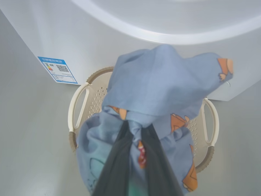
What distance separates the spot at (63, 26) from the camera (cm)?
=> Estimated at 25 cm.
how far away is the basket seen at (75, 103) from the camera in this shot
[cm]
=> 27 cm or so.
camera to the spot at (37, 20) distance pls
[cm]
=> Maybe 24 cm.
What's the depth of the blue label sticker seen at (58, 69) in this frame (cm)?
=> Roughly 37 cm from the viewpoint.
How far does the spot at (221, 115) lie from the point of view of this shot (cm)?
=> 44 cm, roughly.
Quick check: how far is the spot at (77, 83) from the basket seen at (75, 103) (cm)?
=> ~18 cm
